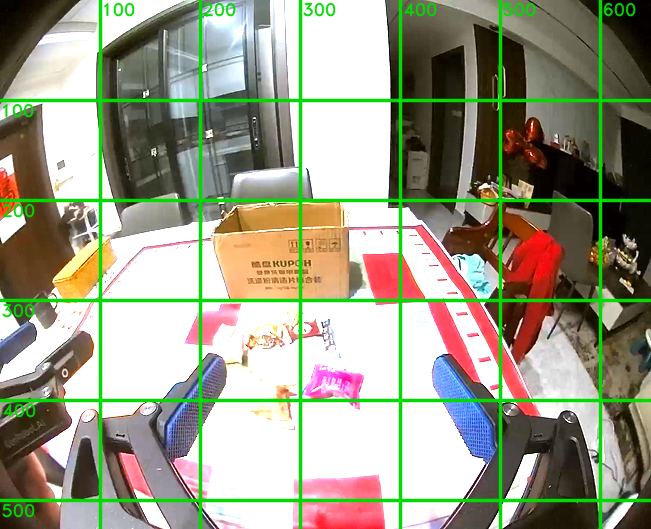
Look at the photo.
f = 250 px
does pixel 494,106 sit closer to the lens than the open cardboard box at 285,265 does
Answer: No
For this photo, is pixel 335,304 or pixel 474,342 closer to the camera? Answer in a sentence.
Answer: In the comparison between pixel 335,304 and pixel 474,342, the closer to the camera is pixel 474,342.
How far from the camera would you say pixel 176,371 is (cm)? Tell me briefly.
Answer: The distance between the lens and pixel 176,371 is 33.3 cm.
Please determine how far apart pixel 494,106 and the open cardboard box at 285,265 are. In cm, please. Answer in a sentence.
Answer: The actual distance between pixel 494,106 and the open cardboard box at 285,265 is close to 261.0 cm.
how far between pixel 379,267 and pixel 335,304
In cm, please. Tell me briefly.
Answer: Pixel 379,267 and pixel 335,304 are 15.5 cm apart.
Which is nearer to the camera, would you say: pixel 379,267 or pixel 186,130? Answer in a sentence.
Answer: The nearer to the camera, of pixel 379,267 and pixel 186,130, is pixel 379,267.
